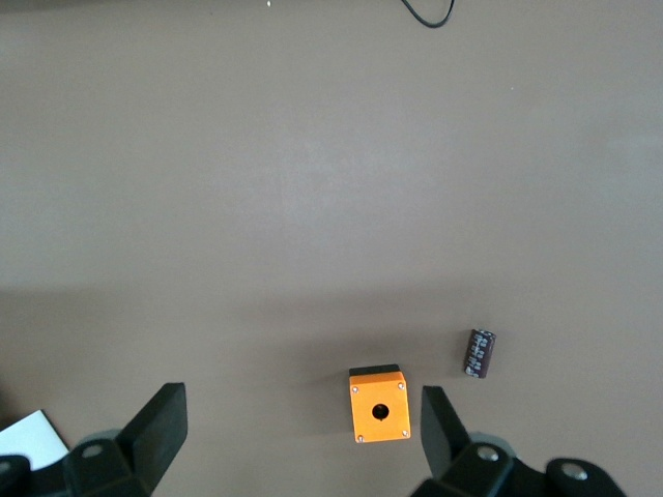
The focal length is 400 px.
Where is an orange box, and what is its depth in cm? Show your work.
Position in the image: (378, 387)
Edges: (351, 406), (407, 401)
Size in the image = sqrt((407 - 351)^2 + (406 - 401)^2) = 56 px
Actual size: about 7.2 cm
Distance from the camera = focal length * actual size / size in the image = 400 * 7.2 / 56 = 51.4 cm
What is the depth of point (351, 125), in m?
0.554
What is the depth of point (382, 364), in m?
0.573
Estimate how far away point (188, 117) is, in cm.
55.6
